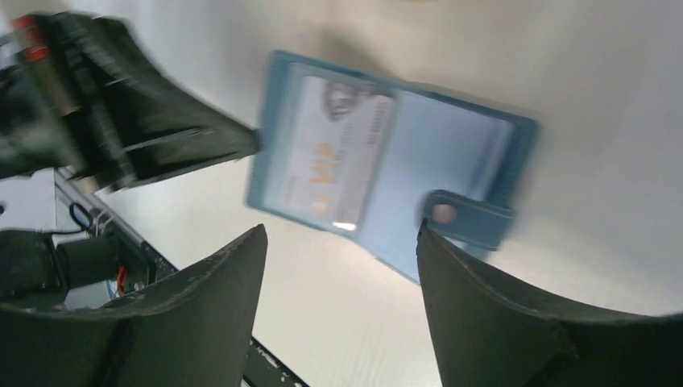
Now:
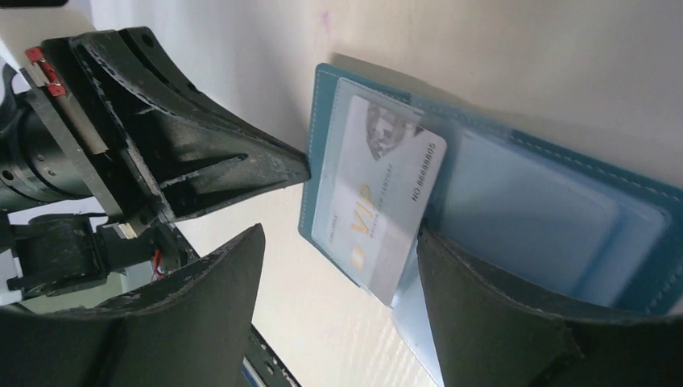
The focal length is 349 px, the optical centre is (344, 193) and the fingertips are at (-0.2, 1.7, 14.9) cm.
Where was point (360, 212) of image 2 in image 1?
[321, 166]
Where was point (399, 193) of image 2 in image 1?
[358, 142]
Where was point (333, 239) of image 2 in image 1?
[291, 197]
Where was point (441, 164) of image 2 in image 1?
[390, 116]
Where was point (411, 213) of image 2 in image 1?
[368, 155]
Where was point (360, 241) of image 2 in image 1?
[322, 190]
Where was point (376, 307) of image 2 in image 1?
[344, 249]
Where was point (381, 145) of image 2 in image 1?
[337, 110]
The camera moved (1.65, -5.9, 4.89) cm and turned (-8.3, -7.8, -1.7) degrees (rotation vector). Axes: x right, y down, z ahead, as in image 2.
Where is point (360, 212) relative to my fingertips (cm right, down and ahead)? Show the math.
Same point in image 1: (321, 166)
Lens distortion: small
With the camera's turn undone = (321, 166) rotated by (8.3, 7.8, 1.7) degrees = (370, 114)
Disparity in y = 114 − 212 = -98 px
Pixels from centre = 114 − 193 = -79 px
Depth = (focal length × move down − pixels from centre × move ahead) ÷ disparity = (349 × (-5.9) − (-79) × 4.89) ÷ (-98) = (-2059.1 − (-386.31)) ÷ (-98) = -1672.79 ÷ (-98) = 17.1 cm
Right of the camera = (x − centre x) × depth ÷ focal length = (360 − 344) × 17.1 ÷ 349 = 0.8 cm
Down from the camera = (y − centre y) × depth ÷ focal length = (212 − 193) × 17.1 ÷ 349 = 0.9 cm
From the fingertips = (right, down, depth) − fingertips = (0.8, 0.9, 17.1) − (-0.2, 1.7, 14.9) = (1.0, -0.8, 2.2) cm
Between the fingers? no
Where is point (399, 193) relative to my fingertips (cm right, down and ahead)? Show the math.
Same point in image 1: (358, 142)
Lens distortion: small
With the camera's turn undone = (358, 142) rotated by (8.3, 7.8, 1.7) degrees = (410, 89)
Disparity in y = 89 − 193 = -104 px
Pixels from centre = 89 − 193 = -104 px
Depth = (focal length × move down − pixels from centre × move ahead) ÷ disparity = (349 × (-5.9) − (-104) × 4.89) ÷ (-104) = (-2059.1 − (-508.56)) ÷ (-104) = -1550.54 ÷ (-104) = 14.9 cm
Right of the camera = (x − centre x) × depth ÷ focal length = (399 − 344) × 14.9 ÷ 349 = 2.3 cm
Down from the camera = (y − centre y) × depth ÷ focal length = (193 − 193) × 14.9 ÷ 349 = 0.0 cm
From the fingertips = (right, down, depth) − fingertips = (2.3, 0.0, 14.9) − (-0.2, 1.7, 14.9) = (2.5, -1.7, 0.0) cm
Between the fingers? maybe
